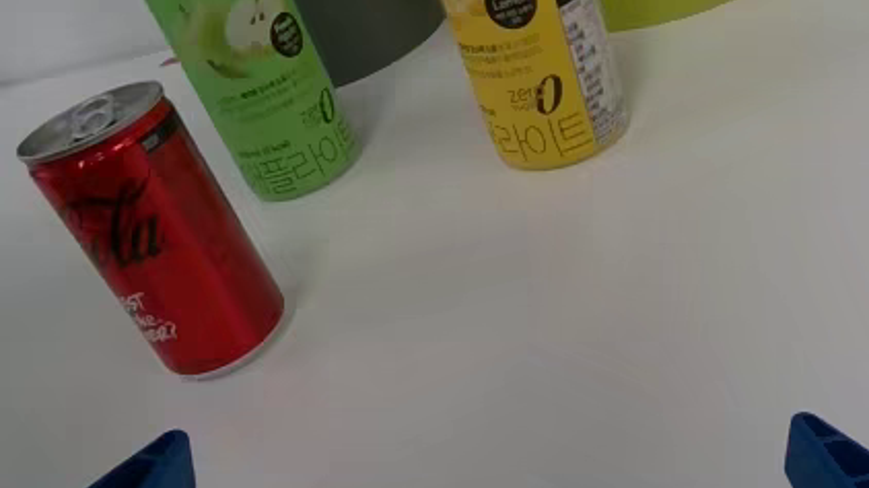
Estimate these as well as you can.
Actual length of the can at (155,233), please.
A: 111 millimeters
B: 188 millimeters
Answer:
A
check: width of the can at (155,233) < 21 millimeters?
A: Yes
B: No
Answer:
B
